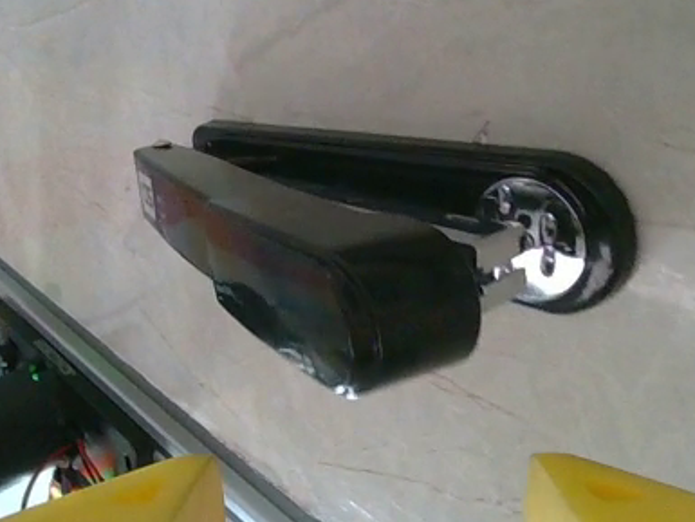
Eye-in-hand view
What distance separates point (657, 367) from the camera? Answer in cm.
15.5 centimeters
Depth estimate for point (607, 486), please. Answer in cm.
7.9 centimeters
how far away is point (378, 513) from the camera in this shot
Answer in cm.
24.9 centimeters
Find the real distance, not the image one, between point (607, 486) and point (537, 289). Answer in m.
0.087 meters
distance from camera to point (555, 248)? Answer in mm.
155 millimeters
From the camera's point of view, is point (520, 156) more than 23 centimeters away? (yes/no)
no
